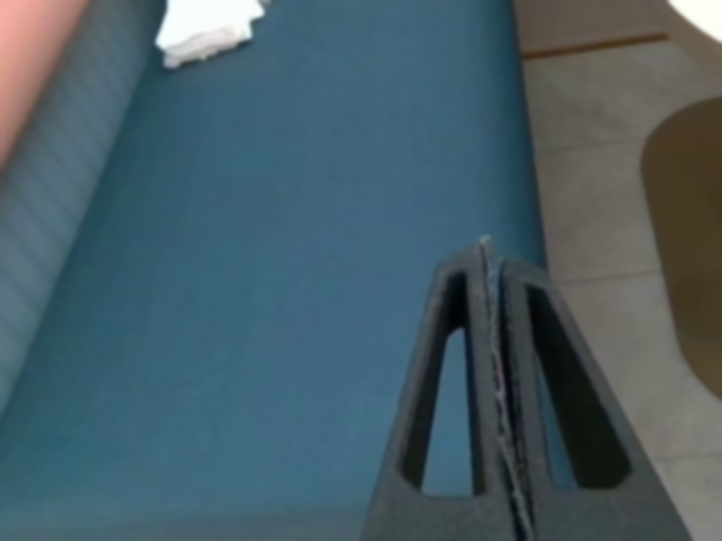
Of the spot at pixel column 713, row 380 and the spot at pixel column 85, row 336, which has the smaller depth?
The spot at pixel column 85, row 336.

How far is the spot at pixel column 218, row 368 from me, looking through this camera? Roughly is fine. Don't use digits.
Sixty-six centimetres.

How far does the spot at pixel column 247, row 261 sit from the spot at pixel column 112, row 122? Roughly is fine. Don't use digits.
Thirty-three centimetres.

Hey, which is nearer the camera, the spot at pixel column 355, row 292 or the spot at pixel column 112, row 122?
The spot at pixel column 355, row 292.

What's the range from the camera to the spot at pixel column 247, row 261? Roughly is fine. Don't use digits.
Seventy-four centimetres.

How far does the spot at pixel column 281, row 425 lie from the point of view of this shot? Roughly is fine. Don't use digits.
Sixty-one centimetres.

